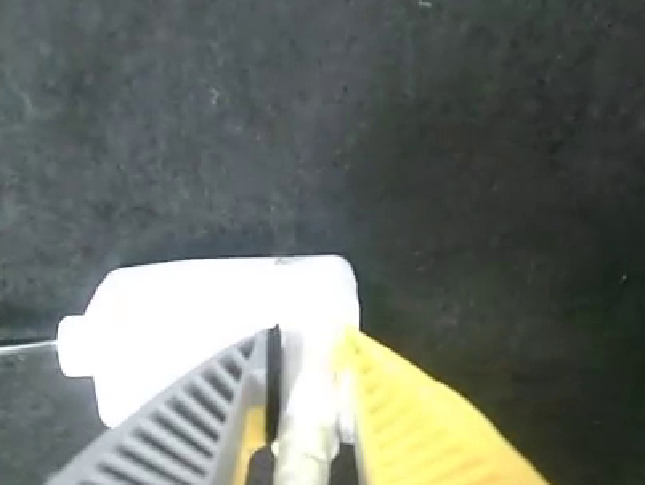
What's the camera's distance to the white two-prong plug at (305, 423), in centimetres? It's 11.6 cm away.
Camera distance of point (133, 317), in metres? That's 0.130 m.
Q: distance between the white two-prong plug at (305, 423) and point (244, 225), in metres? That's roughly 0.033 m.
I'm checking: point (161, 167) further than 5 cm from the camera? Yes
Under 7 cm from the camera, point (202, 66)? No
